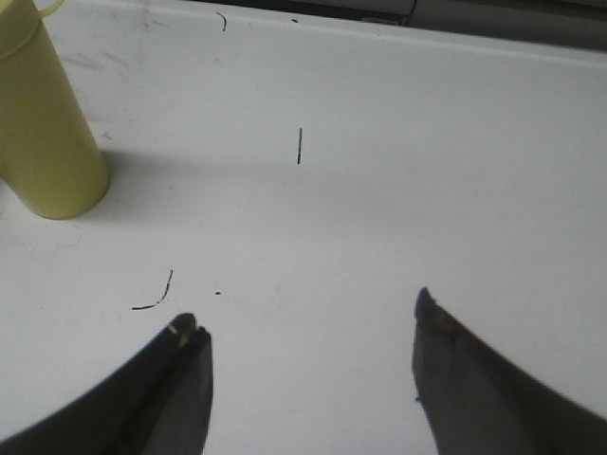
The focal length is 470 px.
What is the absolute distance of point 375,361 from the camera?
0.315m

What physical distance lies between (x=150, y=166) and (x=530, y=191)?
1.043 ft

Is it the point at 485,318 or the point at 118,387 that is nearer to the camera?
the point at 118,387

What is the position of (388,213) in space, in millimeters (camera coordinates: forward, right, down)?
(376, 71, -2)

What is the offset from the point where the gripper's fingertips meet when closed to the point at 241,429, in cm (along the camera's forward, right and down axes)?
(16.9, -3.9, 9.8)

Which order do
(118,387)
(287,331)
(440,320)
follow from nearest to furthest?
(118,387) → (440,320) → (287,331)

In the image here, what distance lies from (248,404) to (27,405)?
5.15 inches

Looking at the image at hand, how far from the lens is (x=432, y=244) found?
0.366 meters

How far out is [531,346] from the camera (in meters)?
0.332

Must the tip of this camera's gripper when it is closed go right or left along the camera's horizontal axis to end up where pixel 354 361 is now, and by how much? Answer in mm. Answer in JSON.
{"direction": "right", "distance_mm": 33}

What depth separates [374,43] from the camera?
473 mm

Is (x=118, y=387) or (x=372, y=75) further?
(x=372, y=75)

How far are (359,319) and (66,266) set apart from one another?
0.207 metres

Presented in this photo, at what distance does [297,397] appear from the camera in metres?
0.299

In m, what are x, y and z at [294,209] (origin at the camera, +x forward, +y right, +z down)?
(0.368, -0.005, -0.005)

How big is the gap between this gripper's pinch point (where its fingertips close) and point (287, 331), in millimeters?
209

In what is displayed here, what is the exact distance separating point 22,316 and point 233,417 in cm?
15.2

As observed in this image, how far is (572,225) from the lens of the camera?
389 mm

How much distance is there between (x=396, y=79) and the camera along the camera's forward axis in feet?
1.483

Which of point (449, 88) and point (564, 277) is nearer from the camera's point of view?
point (564, 277)

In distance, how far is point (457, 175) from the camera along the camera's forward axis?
1.319 feet

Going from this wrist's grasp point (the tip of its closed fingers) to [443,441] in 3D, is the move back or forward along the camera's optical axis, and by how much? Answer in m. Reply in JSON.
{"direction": "back", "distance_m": 0.021}

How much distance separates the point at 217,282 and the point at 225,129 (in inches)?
5.46

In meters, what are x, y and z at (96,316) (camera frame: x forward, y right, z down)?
(0.310, -0.135, 0.066)

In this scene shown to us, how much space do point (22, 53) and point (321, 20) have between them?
32.0cm

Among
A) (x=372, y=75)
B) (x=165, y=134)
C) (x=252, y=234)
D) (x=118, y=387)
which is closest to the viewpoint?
(x=118, y=387)

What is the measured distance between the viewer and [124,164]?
371 millimetres
